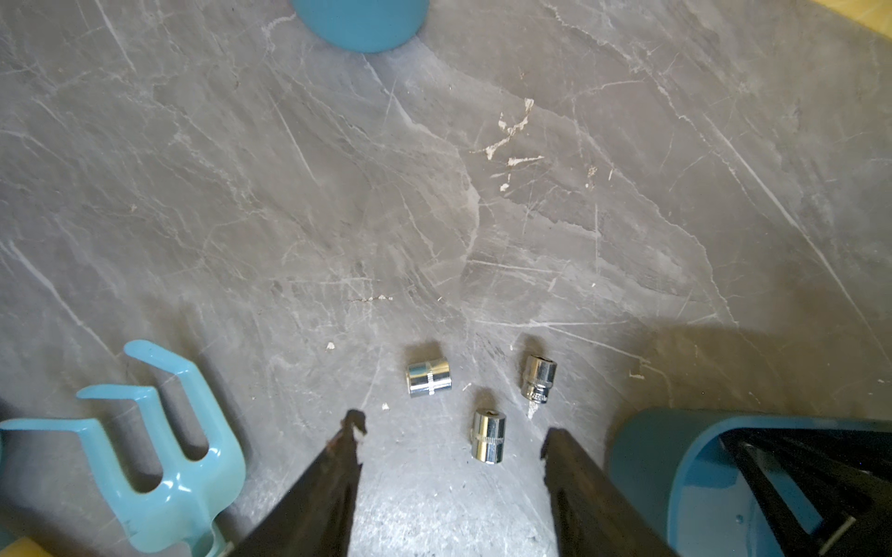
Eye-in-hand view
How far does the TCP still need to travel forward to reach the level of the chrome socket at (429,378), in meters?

Approx. 0.075 m.

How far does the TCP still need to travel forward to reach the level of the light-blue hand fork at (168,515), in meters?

Approx. 0.030 m.

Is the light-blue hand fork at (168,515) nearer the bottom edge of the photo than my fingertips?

Yes.

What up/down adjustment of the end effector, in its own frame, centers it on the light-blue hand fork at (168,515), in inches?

The up/down move of the end effector in its own frame that lines it up with the light-blue hand fork at (168,515) is 3.8 in down.

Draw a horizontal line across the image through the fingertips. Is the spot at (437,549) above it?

No.

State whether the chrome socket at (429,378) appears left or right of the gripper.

My answer: left.

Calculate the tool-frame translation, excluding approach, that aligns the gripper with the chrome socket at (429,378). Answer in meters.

In the gripper's frame, pointing the fingers straight at the chrome socket at (429,378) calls for a shift of 0.011 m left and 0.048 m down.

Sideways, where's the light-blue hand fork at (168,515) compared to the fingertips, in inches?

Roughly 5.8 in left for the light-blue hand fork at (168,515).

